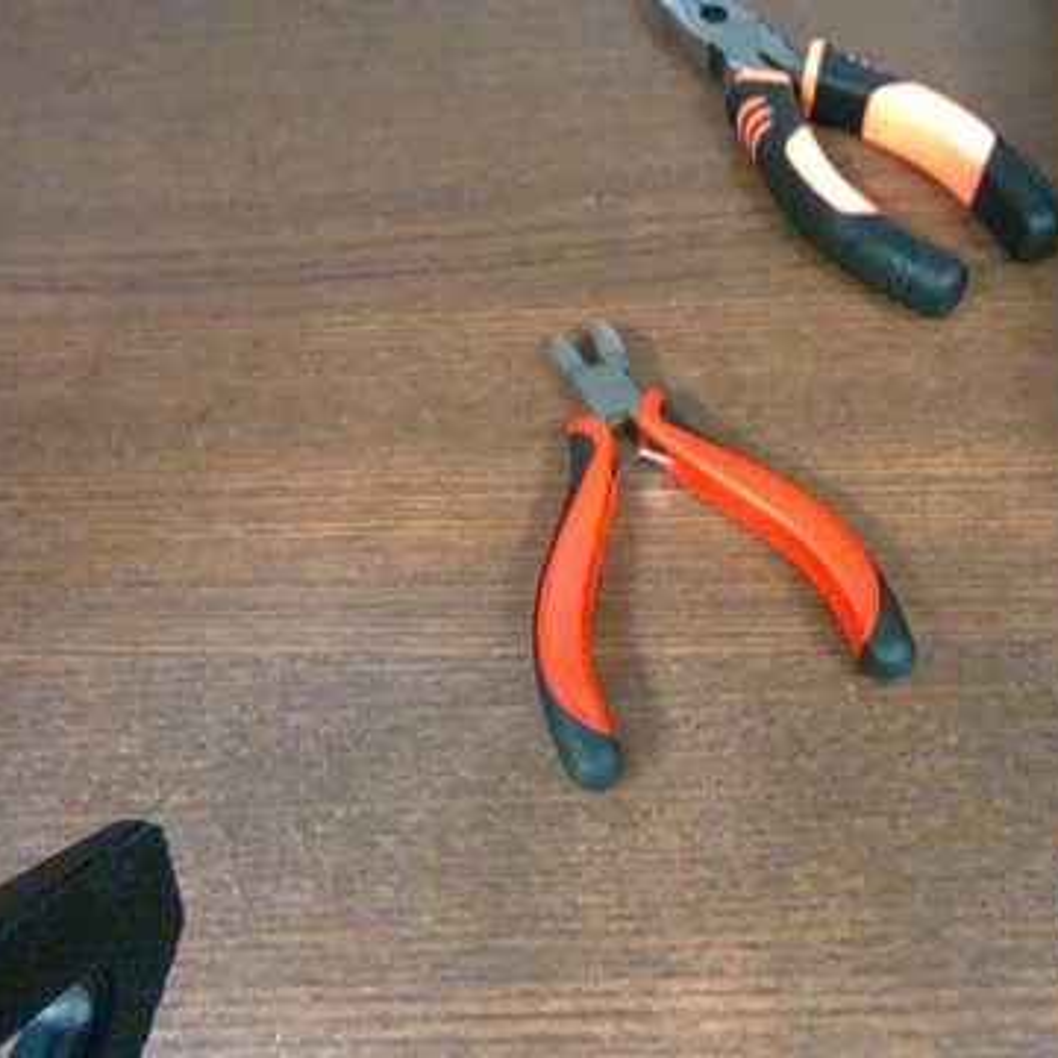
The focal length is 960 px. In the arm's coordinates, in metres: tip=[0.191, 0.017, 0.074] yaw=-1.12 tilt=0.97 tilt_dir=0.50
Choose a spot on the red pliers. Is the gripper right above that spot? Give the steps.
Red pliers: pixel (742, 489)
Spot straight below the gripper: (662, 955)
Gap right in the picture ~ 0.018 m
Gap up in the picture ~ 0.090 m
Picture right, in the arm's axes = (cos(yaw), sin(yaw)) = (cos(-1.12), sin(-1.12)) = (0.436, -0.900)
Picture up, in the arm's axes = (-sin(yaw), cos(yaw)) = (0.900, 0.436)
Move = gap right * picture right + gap up * picture up = 0.018 * (0.436, -0.900) + 0.090 * (0.900, 0.436) = (0.089, 0.023) m
Goal = tip + move = (0.191, 0.017) + (0.089, 0.023) = (0.280, 0.040) m
Distance to move = sqrt(0.089**2 + 0.023**2) = 0.092 m
Lined up (within 0.02 m)? 0.092 >= 0.02, so no
